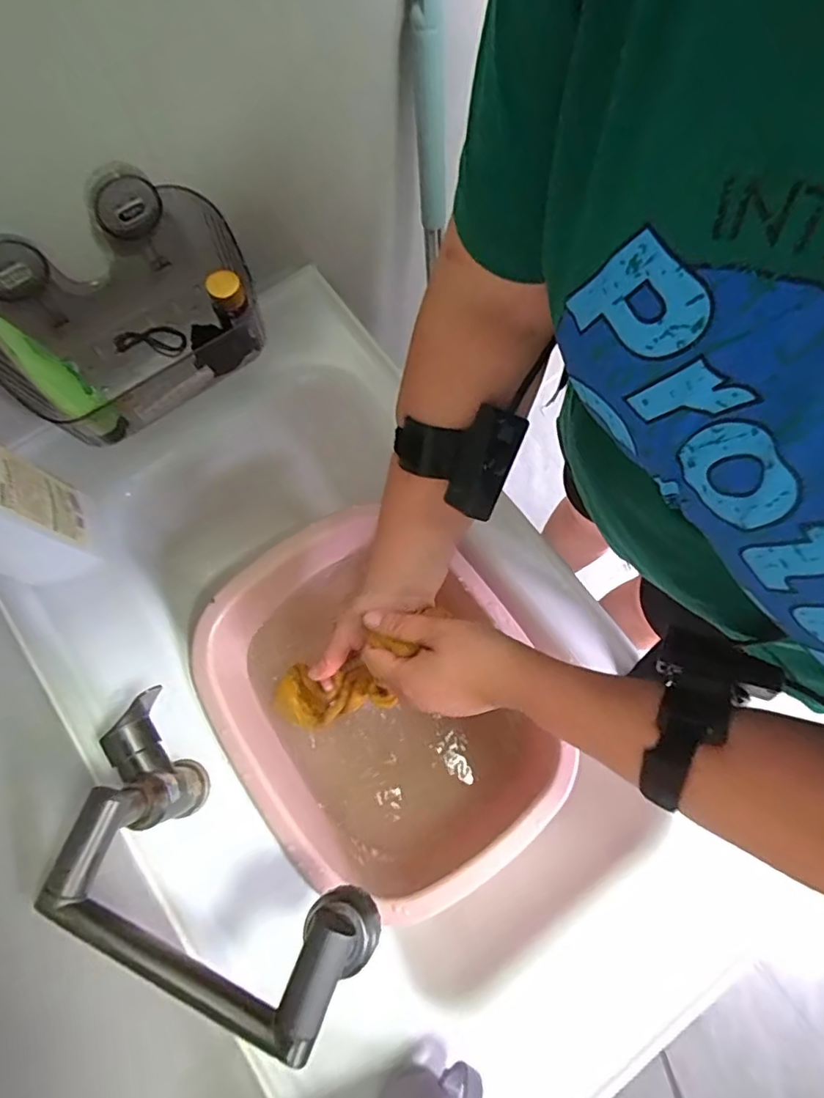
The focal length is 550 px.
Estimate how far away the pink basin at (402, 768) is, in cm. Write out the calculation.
Edge pixels: (275, 544), (480, 887)
Physical size ~ 41.4 cm
Size in the image = sqrt((480 - 275)**2 + (887 - 544)**2) = 400 px
Distance from the camera = focal length * physical size / size in the image = 550 * 41.4 / 400 = 56.9 cm
